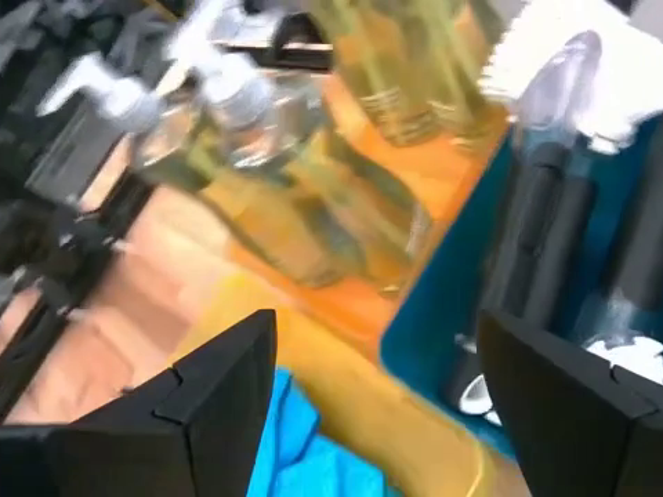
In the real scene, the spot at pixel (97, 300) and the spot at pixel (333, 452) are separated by 44 cm, point to point.
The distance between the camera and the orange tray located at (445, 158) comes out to 40 cm.
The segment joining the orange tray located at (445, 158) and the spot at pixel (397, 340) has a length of 19 cm.
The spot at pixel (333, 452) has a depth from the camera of 30 cm.
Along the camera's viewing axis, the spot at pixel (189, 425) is 6 cm out.
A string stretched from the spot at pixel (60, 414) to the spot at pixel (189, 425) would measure 60 cm.
